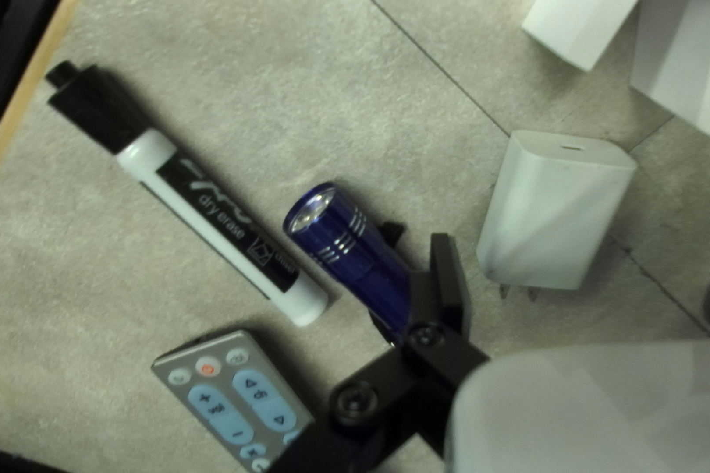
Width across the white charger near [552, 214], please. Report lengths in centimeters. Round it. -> The white charger near [552, 214]: about 4 cm.
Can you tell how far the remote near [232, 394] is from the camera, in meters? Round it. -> Looks like 0.21 m.
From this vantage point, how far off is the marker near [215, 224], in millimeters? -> Approximately 164 mm.
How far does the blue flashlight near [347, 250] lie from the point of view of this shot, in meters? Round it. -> 0.16 m or so.
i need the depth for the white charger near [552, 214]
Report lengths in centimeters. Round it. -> About 16 cm.
